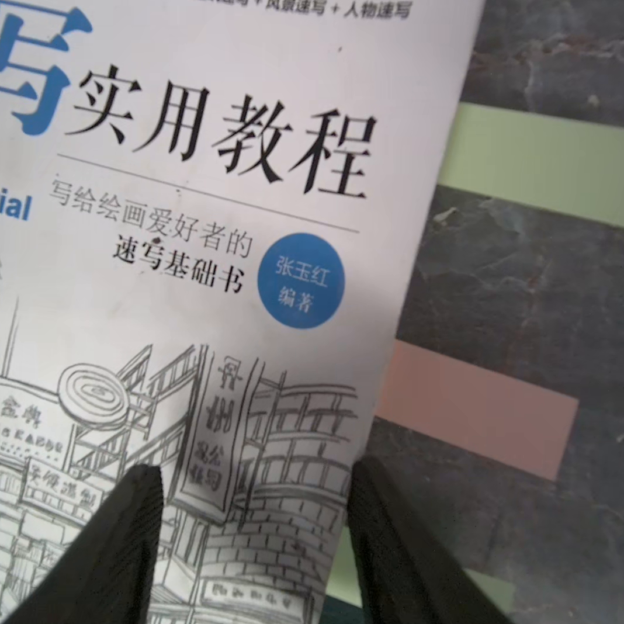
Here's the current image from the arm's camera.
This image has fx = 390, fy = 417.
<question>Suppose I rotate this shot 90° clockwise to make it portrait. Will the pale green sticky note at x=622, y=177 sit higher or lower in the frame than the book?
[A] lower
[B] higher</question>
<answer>A</answer>
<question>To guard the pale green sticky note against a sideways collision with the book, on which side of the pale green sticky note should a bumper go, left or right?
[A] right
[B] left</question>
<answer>B</answer>
